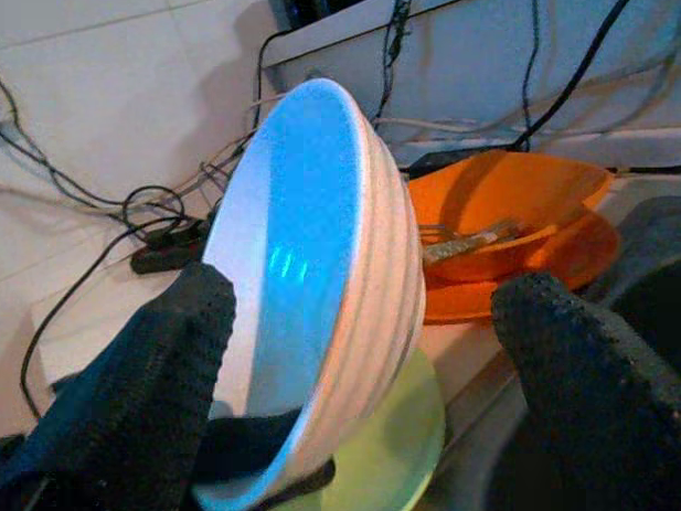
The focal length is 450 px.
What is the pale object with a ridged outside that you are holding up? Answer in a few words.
A bowl

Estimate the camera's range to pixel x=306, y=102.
20.0 cm

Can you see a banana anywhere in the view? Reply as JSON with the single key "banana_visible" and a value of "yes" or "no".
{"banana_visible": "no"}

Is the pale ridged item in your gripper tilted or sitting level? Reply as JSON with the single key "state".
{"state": "tilted"}

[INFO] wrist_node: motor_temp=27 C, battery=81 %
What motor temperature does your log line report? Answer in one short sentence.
The log line reports a motor temperature of 27 C.

